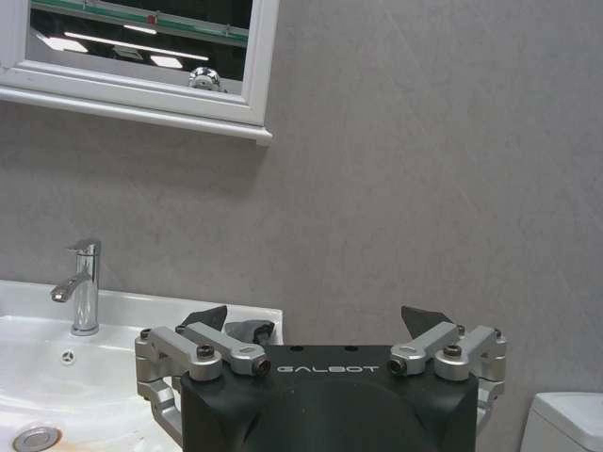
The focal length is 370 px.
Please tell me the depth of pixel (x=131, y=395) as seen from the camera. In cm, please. 68.4 centimeters
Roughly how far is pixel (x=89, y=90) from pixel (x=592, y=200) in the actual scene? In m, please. 1.141 meters
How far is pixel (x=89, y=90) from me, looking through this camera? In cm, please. 64.4 centimeters
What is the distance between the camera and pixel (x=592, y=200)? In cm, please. 89.4 centimeters
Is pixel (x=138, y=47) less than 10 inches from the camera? no
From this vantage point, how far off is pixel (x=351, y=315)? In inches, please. 34.4 inches
